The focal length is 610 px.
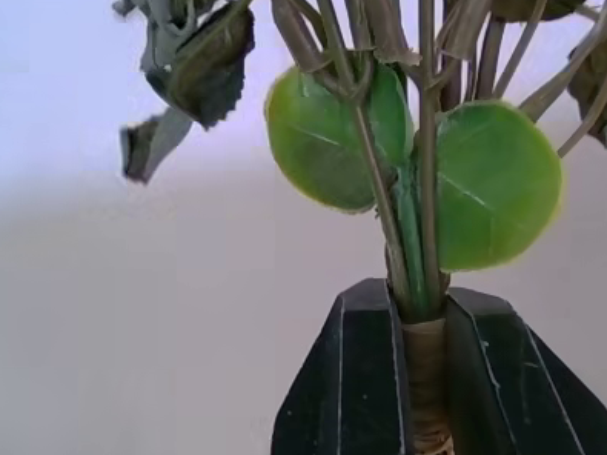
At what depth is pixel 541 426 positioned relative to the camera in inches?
2.41

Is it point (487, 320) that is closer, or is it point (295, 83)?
point (487, 320)

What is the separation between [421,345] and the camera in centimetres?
8.6

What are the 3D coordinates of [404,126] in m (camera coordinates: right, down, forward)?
(0.016, -0.016, 0.093)

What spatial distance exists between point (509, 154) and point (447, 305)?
0.081 ft

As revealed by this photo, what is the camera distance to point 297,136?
10.0 cm

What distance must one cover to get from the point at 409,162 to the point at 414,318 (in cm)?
2.4

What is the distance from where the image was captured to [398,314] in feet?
0.276

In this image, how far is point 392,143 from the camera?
0.094 m

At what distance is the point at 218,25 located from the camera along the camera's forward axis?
0.098m

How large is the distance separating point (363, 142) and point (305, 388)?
0.136 ft

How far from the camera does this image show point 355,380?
0.068 meters

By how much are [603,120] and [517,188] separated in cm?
6.3

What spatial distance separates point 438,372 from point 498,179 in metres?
0.030

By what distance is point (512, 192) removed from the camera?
8.8 cm

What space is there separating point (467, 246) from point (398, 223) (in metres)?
0.011

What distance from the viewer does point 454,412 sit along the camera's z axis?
0.259 feet

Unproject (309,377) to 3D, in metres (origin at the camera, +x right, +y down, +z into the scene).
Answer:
(0.001, 0.018, 0.072)

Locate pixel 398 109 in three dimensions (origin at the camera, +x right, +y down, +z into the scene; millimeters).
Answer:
(15, -18, 93)
